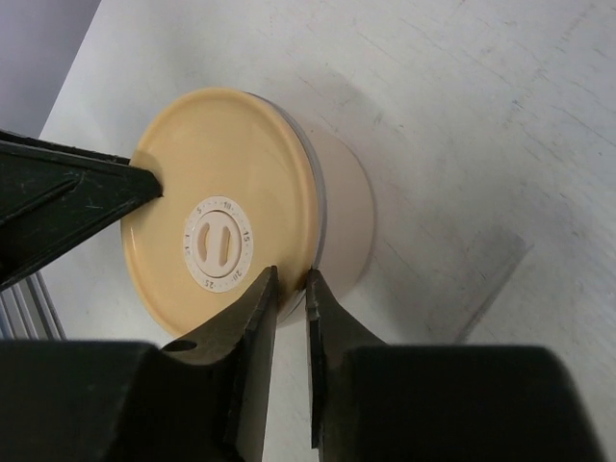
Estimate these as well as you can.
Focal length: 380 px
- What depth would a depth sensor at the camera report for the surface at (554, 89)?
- Depth: 0.160 m.
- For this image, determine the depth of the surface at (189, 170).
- 0.175 m, roughly.
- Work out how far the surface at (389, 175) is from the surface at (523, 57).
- roughly 0.079 m
